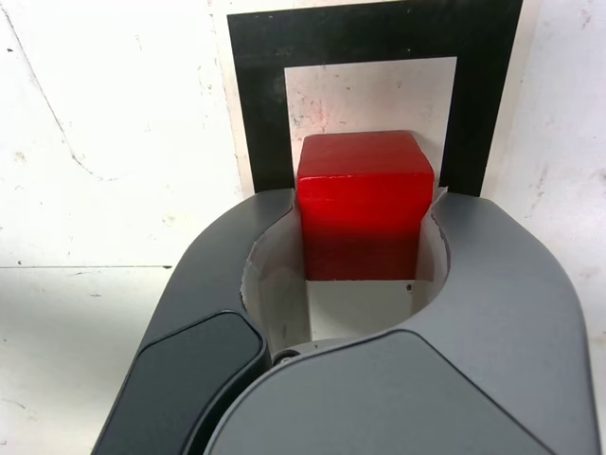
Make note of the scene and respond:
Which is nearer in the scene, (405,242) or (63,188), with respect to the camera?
(405,242)

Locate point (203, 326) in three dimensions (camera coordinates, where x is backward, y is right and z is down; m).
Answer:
(-0.073, -0.019, 0.020)

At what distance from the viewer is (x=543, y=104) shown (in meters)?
0.14

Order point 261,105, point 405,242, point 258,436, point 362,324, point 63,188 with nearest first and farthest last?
point 258,436, point 405,242, point 261,105, point 63,188, point 362,324

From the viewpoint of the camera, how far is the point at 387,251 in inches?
4.60

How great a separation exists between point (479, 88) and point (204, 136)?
107 mm

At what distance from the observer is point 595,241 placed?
6.57 inches

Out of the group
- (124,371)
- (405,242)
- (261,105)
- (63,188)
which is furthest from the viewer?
(124,371)

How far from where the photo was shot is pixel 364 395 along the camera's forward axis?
54 mm

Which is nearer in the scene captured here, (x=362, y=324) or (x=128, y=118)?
(x=128, y=118)

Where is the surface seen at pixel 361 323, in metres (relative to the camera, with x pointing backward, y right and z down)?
(-0.206, 0.034, 0.053)

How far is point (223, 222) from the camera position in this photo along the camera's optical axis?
4.19 inches

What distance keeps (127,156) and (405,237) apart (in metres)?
0.12

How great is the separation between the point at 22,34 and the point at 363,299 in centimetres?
18.3

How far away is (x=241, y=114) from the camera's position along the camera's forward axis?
0.475 feet

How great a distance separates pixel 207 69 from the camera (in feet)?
0.45

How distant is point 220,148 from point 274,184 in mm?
27

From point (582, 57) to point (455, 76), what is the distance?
4.2cm

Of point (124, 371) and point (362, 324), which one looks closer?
point (362, 324)

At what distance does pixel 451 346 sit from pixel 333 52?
0.11m

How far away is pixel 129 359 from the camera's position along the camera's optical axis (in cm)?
24.0

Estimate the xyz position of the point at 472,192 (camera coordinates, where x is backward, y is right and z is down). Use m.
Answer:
(-0.157, 0.073, -0.015)

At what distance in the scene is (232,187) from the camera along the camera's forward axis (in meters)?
0.16
